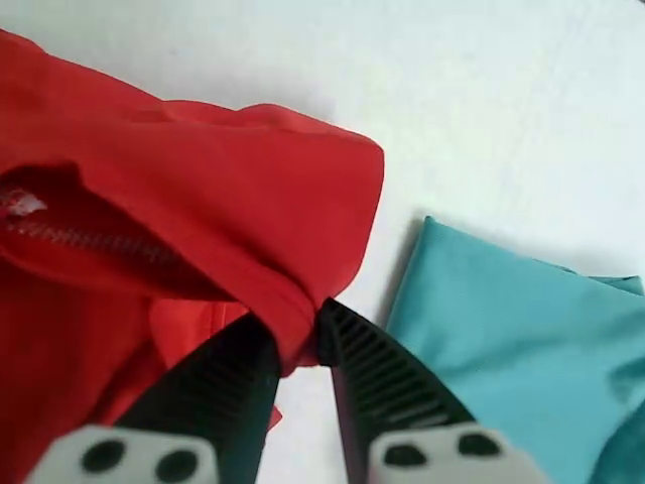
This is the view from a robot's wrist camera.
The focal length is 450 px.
Measure how far the teal shirt at <504, 334> and the spot at pixel <508, 174> are from each other. (Unit: cm) Answer in JSON.
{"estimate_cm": 8.2}
Any idea how far the spot at pixel <382, 140> is from the spot at pixel <428, 338> in cm? Answer in JSON.
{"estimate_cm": 10.0}
So how far away from us is the teal shirt at <504, 334> in this picture in cm? Answer in JSON.
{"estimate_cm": 22.1}
So how far away from us is the spot at pixel <428, 338> in this picture in cm? Answer in JSON.
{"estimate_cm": 21.6}
Depth estimate for the spot at pixel <544, 136>, please. (Unit: cm) Answer in JSON.
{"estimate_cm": 24.2}
How far off is the spot at pixel <544, 136> from the spot at pixel <15, 33> in cm? Answer in JSON.
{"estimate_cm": 25.8}
Would you say the spot at pixel <80, 97> sits under 10 cm away from the camera? Answer in JSON.
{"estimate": false}
From this vantage point, how far off is the spot at pixel <515, 318> in cm? Answer in JSON.
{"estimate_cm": 22.3}
